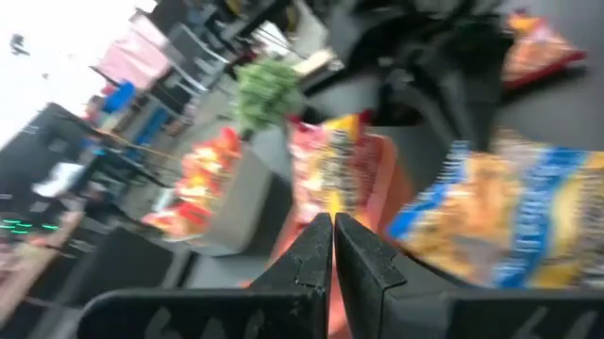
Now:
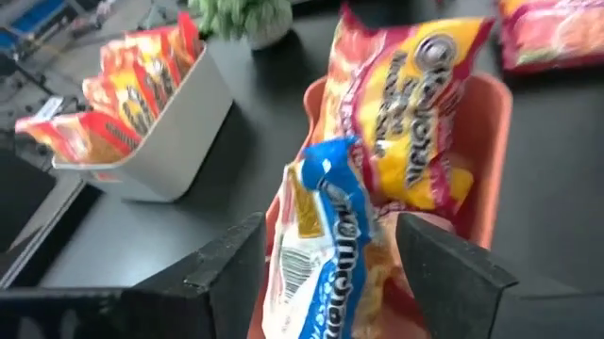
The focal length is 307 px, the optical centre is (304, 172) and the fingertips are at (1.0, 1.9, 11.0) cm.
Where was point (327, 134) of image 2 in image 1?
[301, 202]
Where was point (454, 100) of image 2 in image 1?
[364, 160]
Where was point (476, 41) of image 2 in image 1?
[359, 126]
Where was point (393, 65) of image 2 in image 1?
[321, 149]
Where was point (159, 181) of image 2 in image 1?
[229, 241]
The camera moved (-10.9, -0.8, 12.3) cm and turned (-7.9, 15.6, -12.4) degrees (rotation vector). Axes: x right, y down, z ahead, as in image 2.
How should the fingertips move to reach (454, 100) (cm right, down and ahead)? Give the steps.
Match in image 1: (364, 160)
Lens distortion: small
With the camera's turn undone = (364, 160) rotated by (7.9, -15.6, 12.4) degrees = (286, 122)
Disparity in x = 286 - 454 = -168 px
Pixels from centre = 286 - 304 = -18 px
Depth = (focal length * move right - pixels from centre * move ahead) / disparity = (307 * (-10.9) - (-18) * 12.3) / (-168) = (-3346.3 - (-221.4)) / (-168) = -3124.9 / (-168) = 18.6 cm
Right of the camera = (x - centre x) * depth / focal length = (454 - 304) * 18.6 / 307 = 9.1 cm
Down from the camera = (y - centre y) * depth / focal length = (100 - 172) * 18.6 / 307 = -4.4 cm
From the fingertips = (right, down, depth) - fingertips = (9.1, -4.4, 18.6) - (1.0, 1.9, 11.0) = (8.1, -6.3, 7.6) cm
Between the fingers? no
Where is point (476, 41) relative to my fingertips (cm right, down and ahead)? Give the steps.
Match in image 1: (359, 126)
Lens distortion: small
With the camera's turn undone = (359, 126) rotated by (7.9, -15.6, 12.4) degrees = (289, 87)
Disparity in x = 289 - 476 = -187 px
Pixels from centre = 289 - 304 = -15 px
Depth = (focal length * move right - pixels from centre * move ahead) / disparity = (307 * (-10.9) - (-15) * 12.3) / (-187) = (-3346.3 - (-184.5)) / (-187) = -3161.8 / (-187) = 16.9 cm
Right of the camera = (x - centre x) * depth / focal length = (476 - 304) * 16.9 / 307 = 9.5 cm
Down from the camera = (y - centre y) * depth / focal length = (41 - 172) * 16.9 / 307 = -7.2 cm
From the fingertips = (right, down, depth) - fingertips = (9.5, -7.2, 16.9) - (1.0, 1.9, 11.0) = (8.5, -9.1, 5.9) cm
Between the fingers? no
